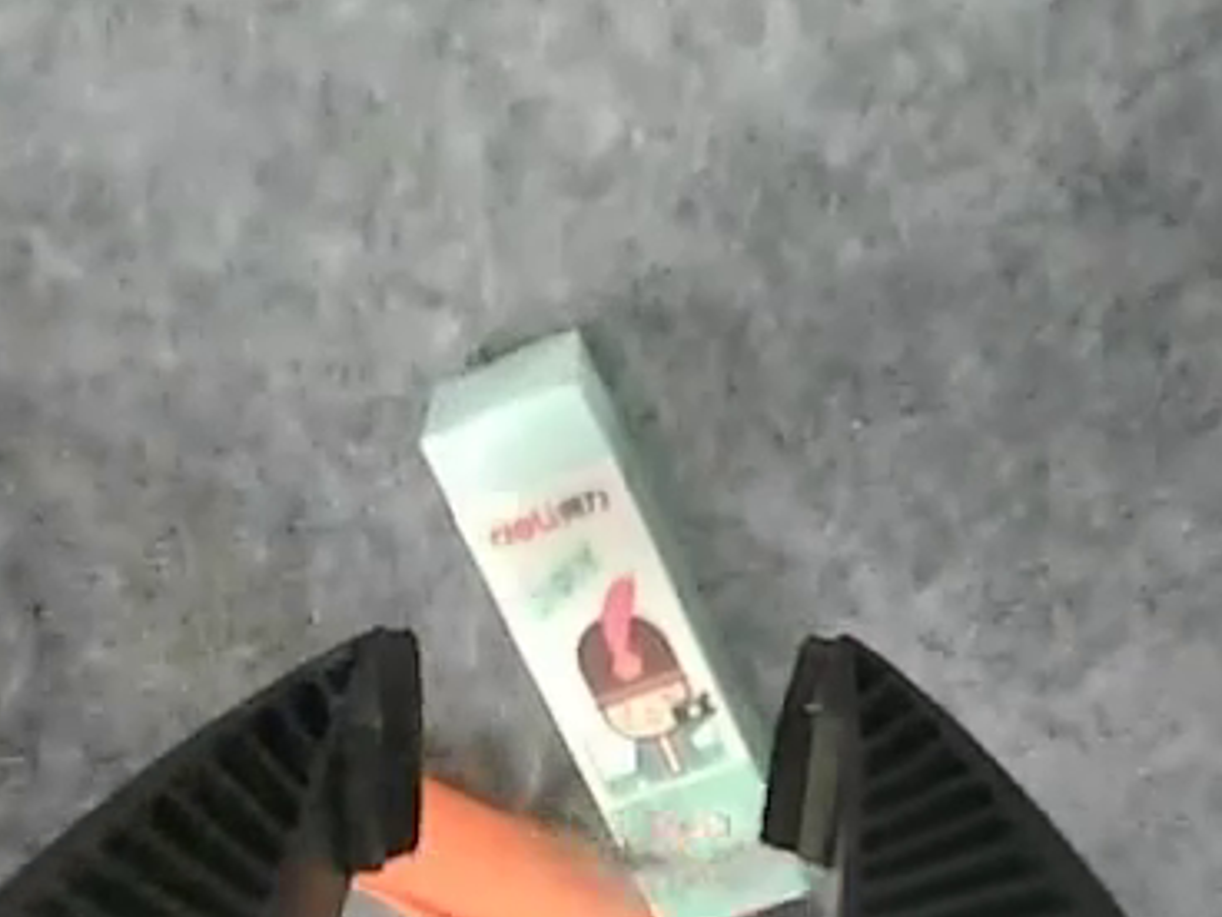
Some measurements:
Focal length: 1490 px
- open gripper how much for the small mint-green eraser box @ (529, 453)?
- 1.6 cm
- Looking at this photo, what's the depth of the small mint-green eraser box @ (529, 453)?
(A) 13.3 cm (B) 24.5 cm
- (A) 13.3 cm
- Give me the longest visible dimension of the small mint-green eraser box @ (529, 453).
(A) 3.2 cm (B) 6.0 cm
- (B) 6.0 cm
